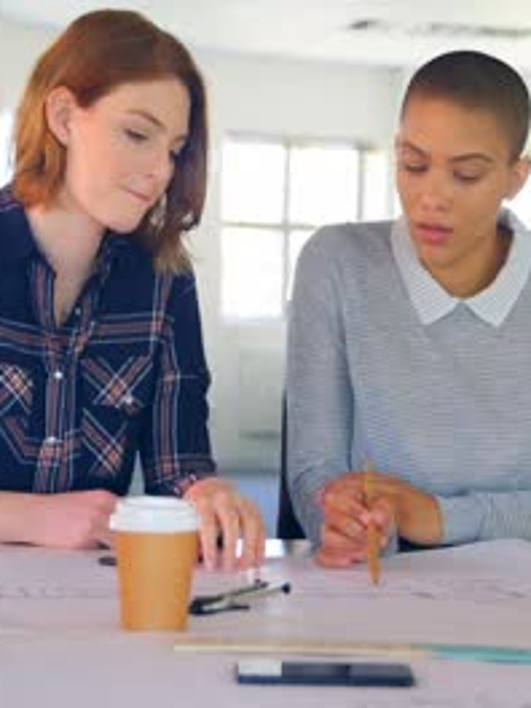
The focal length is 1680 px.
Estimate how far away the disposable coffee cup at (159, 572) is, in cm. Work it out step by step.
Edges: (153, 495), (153, 631)
Real size ≈ 10.7 cm
Size in the image = 631 - 495 = 136 px
Depth = focal length × real size / size in the image = 1680 × 10.7 / 136 = 132.2 cm
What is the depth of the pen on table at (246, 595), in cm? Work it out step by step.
Edges: (188, 612), (290, 583)
Real size ≈ 9.4 cm
Size in the image = √((290 - 188)² + (612 - 583)²) = 106 px
Depth = focal length × real size / size in the image = 1680 × 9.4 / 106 = 149.0 cm
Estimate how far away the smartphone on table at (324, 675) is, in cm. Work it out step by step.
Edges: (233, 670), (414, 675)
Real size ≈ 12.6 cm
Size in the image = √((414 - 233)² + (675 - 670)²) = 181 px
Depth = focal length × real size / size in the image = 1680 × 12.6 / 181 = 117.0 cm
